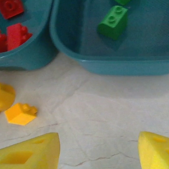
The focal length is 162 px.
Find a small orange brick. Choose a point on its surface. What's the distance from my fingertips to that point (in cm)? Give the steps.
Where the fingertips would meet: pixel (98, 140), depth ~ 9.3 cm
Small orange brick: pixel (21, 112), depth ~ 17.7 cm
Forward = object depth - fingertip depth = 17.7 - 9.3 = 8.4 cm
Right of the fingertips ~ -8.4 cm
Down from the fingertips ~ 0.2 cm
Distance = sqrt(forward**2 + right**2 + down**2) = sqrt(8.4**2 + (-8.4)**2 + 0.2**2) = 11.9 cm
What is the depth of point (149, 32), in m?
0.218
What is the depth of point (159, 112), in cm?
18.2
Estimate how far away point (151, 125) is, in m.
0.179
